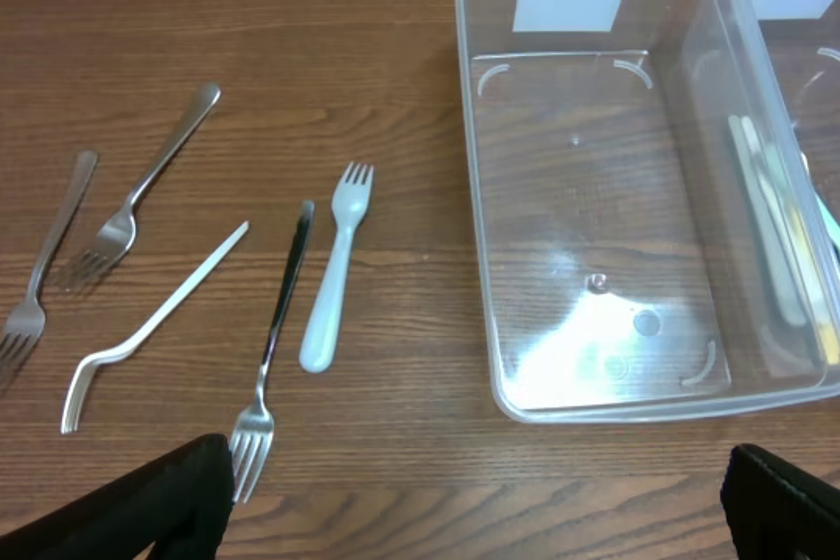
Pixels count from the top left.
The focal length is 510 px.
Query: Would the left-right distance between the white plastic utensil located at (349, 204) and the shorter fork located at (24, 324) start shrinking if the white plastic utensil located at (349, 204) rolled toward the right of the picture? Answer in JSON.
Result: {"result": "no"}
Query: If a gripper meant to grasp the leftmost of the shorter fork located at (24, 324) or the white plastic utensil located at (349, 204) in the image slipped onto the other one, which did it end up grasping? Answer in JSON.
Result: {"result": "the white plastic utensil"}
